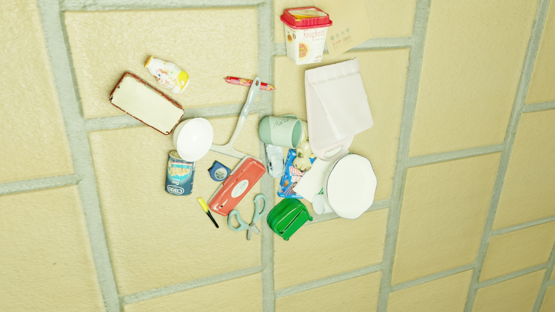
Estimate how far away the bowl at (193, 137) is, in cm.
103.6
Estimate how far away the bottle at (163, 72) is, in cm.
98.0
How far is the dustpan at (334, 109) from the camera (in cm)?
117.1
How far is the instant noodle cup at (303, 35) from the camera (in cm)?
104.9
